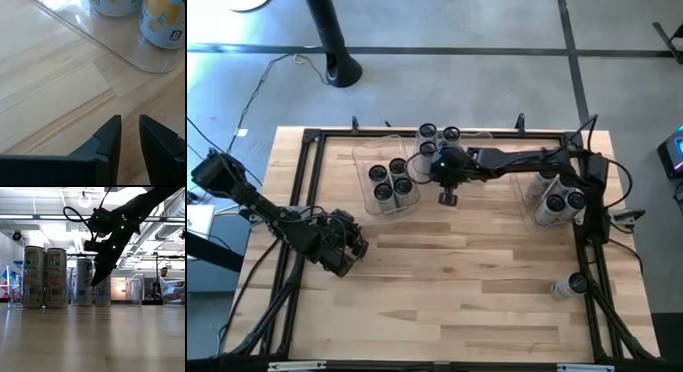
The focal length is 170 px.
Q: How far in the gripper's pointing direction does the pineapple-printed can seen at [170, 23] lie beyond the fingertips (centimetres)? Digits only.
A: 3.5
Q: Camera view: the pineapple-printed can seen at [170, 23] left or right of the gripper?
A: right
Q: Vertically, in the tool's frame, how far is it from the tool tip's line to the pineapple-printed can seen at [170, 23] (centimetres)? Digits only. Count down as positive.
A: -6.3
